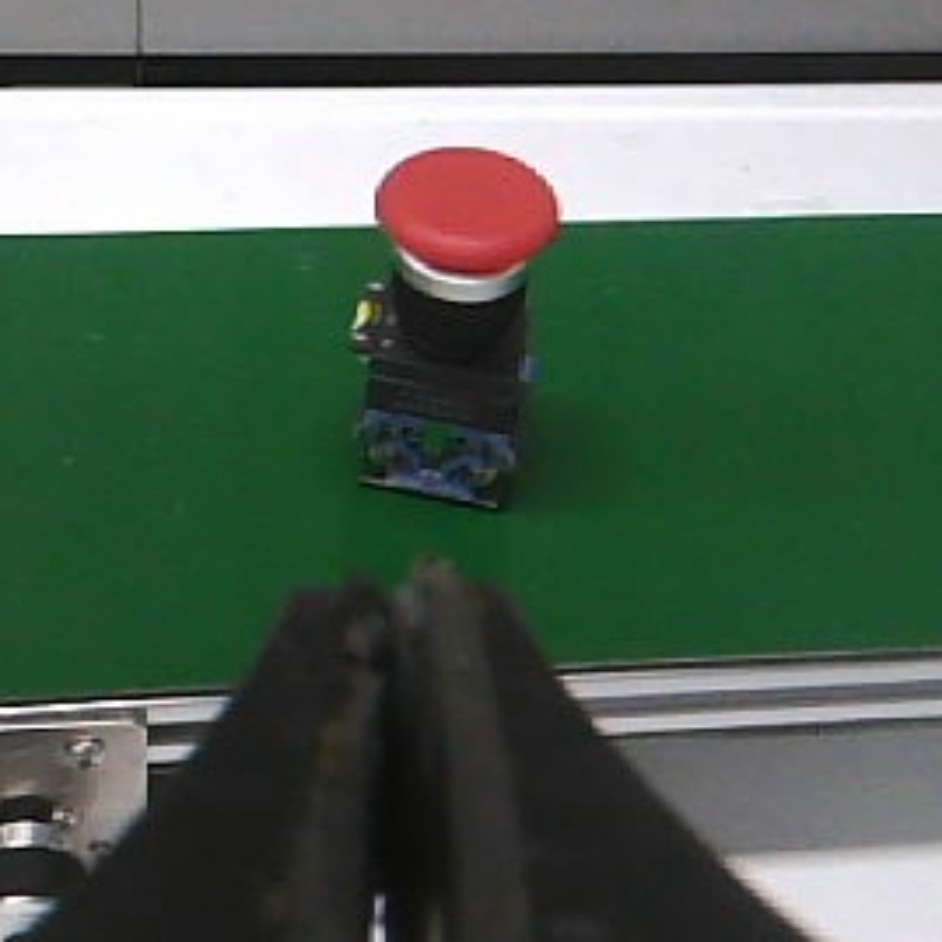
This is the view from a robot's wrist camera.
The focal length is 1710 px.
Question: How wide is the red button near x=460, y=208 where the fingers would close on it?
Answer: Approximately 3.8 cm.

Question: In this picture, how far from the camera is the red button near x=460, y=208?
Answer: 35.4 cm from the camera.

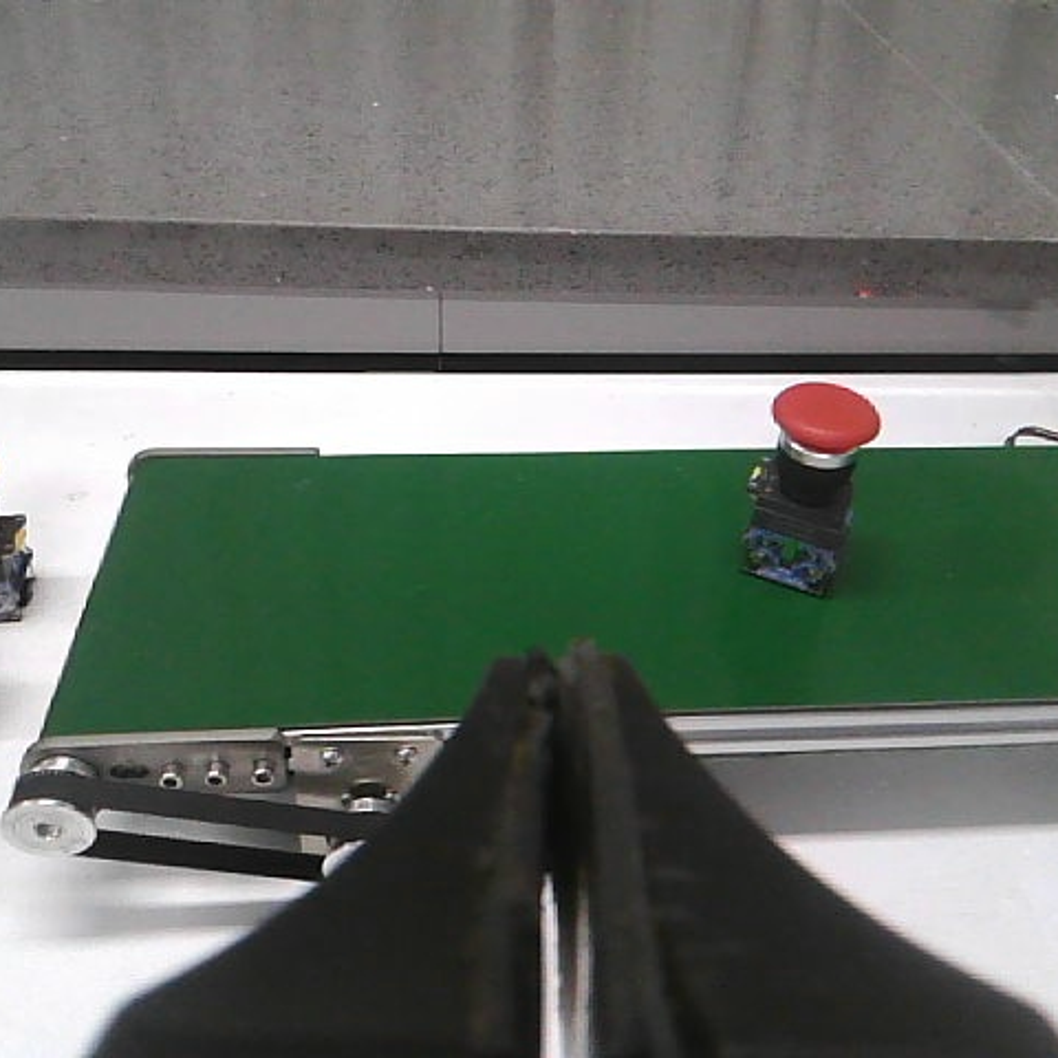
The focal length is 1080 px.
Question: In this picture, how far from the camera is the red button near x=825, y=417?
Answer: 39.0 cm from the camera.

